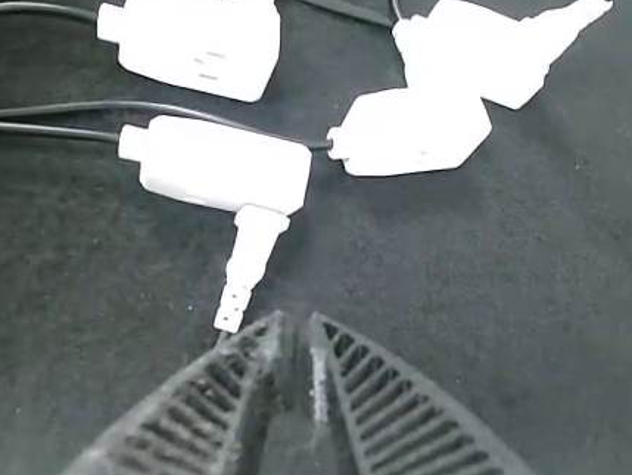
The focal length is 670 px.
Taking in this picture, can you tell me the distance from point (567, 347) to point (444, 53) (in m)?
0.117

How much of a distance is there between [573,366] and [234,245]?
13.3 centimetres

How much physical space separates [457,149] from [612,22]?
13.7 centimetres

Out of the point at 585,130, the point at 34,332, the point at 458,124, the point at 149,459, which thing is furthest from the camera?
the point at 585,130

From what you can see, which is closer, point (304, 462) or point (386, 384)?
point (386, 384)

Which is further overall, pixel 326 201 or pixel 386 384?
pixel 326 201

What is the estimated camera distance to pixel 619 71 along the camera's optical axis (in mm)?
292

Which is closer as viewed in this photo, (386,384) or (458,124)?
(386,384)

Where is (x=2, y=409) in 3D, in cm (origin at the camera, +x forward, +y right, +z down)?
(18.4, -8.3, 4.6)

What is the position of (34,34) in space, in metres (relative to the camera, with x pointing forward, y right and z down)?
(0.213, -0.088, -0.064)

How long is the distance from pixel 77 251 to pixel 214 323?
4.5 centimetres

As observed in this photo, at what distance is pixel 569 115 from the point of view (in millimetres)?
275

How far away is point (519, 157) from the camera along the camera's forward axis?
10.29 inches

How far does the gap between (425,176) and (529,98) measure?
52 millimetres

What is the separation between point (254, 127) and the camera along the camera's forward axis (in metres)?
0.227

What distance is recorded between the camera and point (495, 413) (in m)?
0.229

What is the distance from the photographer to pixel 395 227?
0.773 ft

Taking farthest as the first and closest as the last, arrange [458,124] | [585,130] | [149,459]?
[585,130] → [458,124] → [149,459]

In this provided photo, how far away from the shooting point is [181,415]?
0.105 metres

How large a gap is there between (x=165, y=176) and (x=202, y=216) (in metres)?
0.028

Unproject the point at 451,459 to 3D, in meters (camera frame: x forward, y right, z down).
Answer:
(0.094, 0.019, 0.031)

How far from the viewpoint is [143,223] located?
0.208m

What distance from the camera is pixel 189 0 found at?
0.204m
